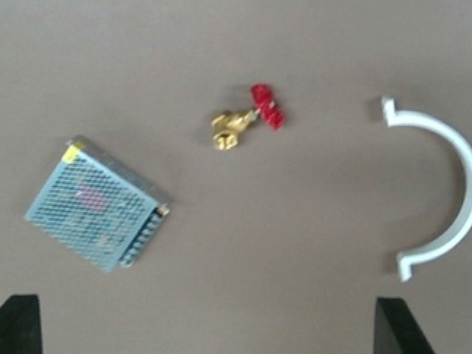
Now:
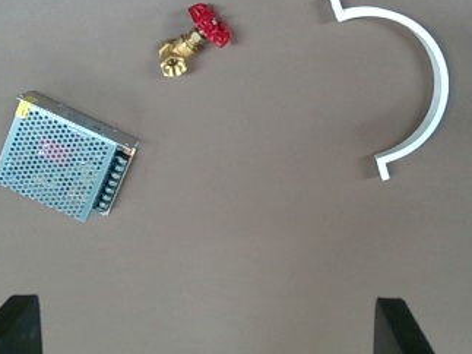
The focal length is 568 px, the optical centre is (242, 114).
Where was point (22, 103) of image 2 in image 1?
[71, 148]
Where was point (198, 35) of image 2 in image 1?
[254, 114]
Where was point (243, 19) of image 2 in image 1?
[297, 105]
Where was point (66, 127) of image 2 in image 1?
[110, 179]
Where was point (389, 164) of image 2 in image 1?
[412, 266]
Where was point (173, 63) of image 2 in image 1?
[225, 136]
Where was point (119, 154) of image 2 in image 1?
[155, 212]
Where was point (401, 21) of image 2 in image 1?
[446, 133]
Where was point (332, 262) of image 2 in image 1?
[339, 349]
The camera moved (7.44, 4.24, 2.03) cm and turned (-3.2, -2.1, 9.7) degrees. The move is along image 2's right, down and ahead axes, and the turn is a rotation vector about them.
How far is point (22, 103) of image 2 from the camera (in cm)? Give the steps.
Same point in image 1: (71, 148)
Lens distortion: small
Corrected for the turn = (71, 148) rotated by (3.2, 2.1, -9.7) degrees = (99, 142)
Shift in x = 99 − 22 = 77 px
Pixels from centre = 99 − 242 = -143 px
Depth = (focal length × move right − pixels from centre × move ahead) / shift = (568 × 7.44 − (-143) × 2.03) / 77 = (4225.92 − (-290.29)) / 77 = 4516.21 / 77 = 58.7 cm
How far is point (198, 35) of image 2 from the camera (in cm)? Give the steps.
Same point in image 1: (254, 114)
Lens distortion: small
Corrected for the turn = (254, 114) rotated by (3.2, 2.1, -9.7) degrees = (272, 79)
Shift in x = 272 − 198 = 74 px
Pixels from centre = 272 − 242 = 30 px
Depth = (focal length × move right − pixels from centre × move ahead) / shift = (568 × 7.44 − 30 × 2.03) / 74 = (4225.92 − 60.9) / 74 = 4165.02 / 74 = 56.3 cm
